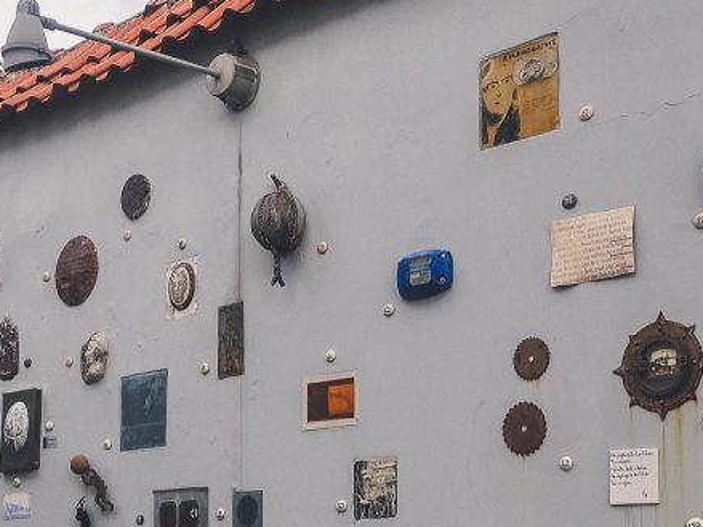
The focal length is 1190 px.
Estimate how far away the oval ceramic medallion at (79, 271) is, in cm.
564.8
